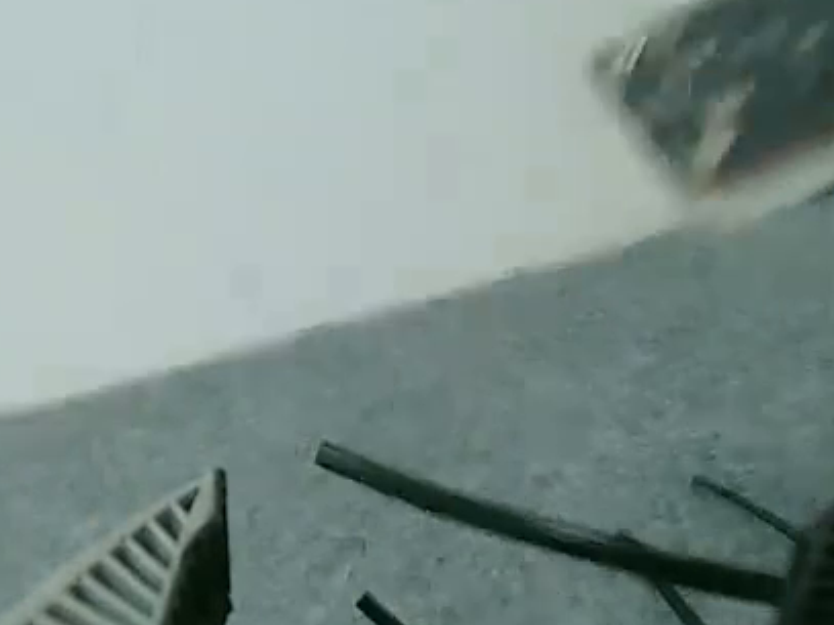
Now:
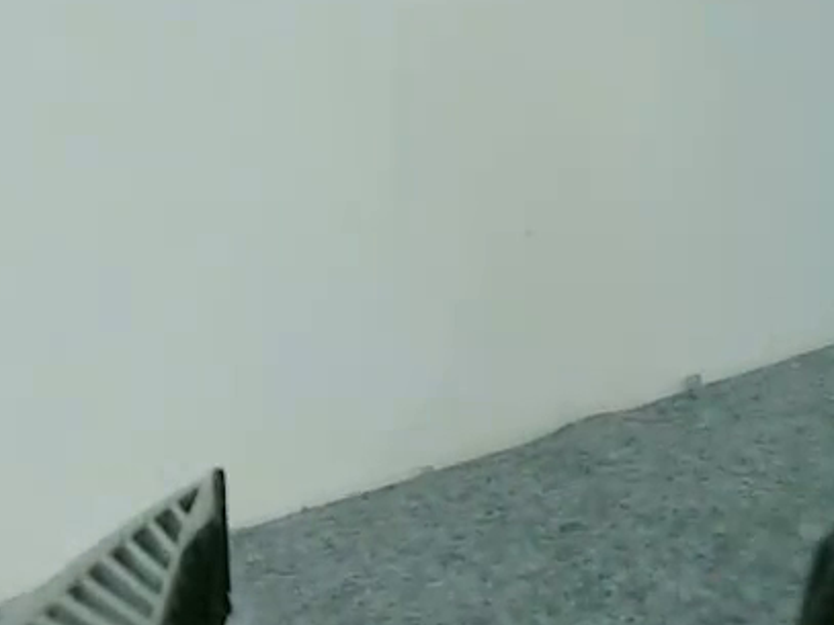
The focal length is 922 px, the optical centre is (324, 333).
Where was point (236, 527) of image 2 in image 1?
[320, 326]
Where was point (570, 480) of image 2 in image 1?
[681, 283]
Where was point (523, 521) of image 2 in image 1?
[627, 323]
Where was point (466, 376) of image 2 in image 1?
[571, 171]
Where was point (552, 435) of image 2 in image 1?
[661, 238]
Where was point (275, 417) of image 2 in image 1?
[363, 211]
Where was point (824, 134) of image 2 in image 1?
out of view
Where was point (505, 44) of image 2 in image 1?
out of view
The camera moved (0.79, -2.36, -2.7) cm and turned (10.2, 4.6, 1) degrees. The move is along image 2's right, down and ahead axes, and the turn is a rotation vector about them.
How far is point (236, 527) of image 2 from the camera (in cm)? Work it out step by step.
Same point in image 1: (320, 326)
Lens distortion: small
Without the rotation = (320, 326) rotated by (-10.2, -4.6, -1) degrees = (246, 493)
Shift in y = 493 − 527 = -34 px
Pixels from centre = 493 − 333 = 160 px
Depth = (focal length × move down − pixels from centre × move ahead) / shift = (922 × (-2.36) − 160 × (-2.7)) / (-34) = (-2175.92 − (-432)) / (-34) = -1743.92 / (-34) = 51.3 cm
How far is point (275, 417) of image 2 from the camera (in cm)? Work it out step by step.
Same point in image 1: (363, 211)
Lens distortion: small
Without the rotation = (363, 211) rotated by (-10.2, -4.6, -1) degrees = (288, 376)
Shift in y = 376 − 417 = -41 px
Pixels from centre = 376 − 333 = 43 px
Depth = (focal length × move down − pixels from centre × move ahead) / shift = (922 × (-2.36) − 43 × (-2.7)) / (-41) = (-2175.92 − (-116.1)) / (-41) = -2059.82 / (-41) = 50.2 cm
